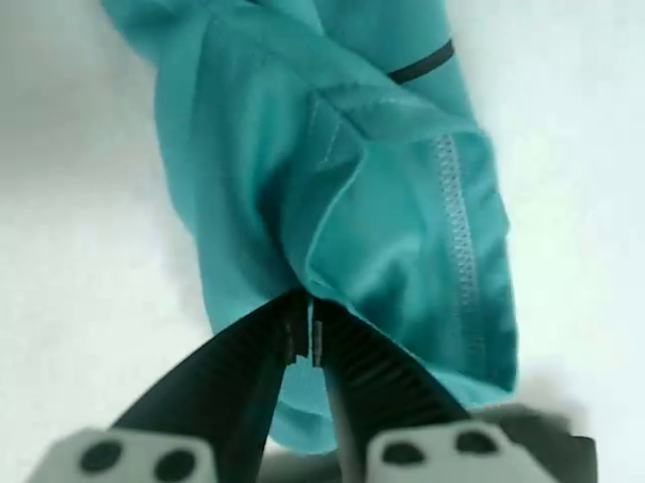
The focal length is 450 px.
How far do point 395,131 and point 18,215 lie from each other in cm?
12.3

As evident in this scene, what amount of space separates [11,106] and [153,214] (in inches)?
2.01

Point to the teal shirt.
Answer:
[383,201]

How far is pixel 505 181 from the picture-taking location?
0.533 ft

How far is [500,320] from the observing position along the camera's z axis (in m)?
0.166

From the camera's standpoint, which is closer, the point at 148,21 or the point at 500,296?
the point at 148,21

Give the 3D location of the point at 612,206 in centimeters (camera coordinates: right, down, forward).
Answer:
(10.5, -1.3, 17.1)

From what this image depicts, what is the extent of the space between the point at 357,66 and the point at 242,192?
4.9 cm

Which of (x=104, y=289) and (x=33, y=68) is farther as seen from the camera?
(x=104, y=289)

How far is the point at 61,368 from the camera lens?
169 millimetres

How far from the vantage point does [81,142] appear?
0.465ft

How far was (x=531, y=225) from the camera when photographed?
0.170 m

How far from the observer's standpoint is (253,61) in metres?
0.125

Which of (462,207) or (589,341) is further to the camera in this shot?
(589,341)

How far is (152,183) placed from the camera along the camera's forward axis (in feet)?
0.489

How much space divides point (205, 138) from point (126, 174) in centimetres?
3.4

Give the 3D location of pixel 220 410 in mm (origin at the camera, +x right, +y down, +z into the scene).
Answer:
(-21, 32, 85)

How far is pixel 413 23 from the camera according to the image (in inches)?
5.22
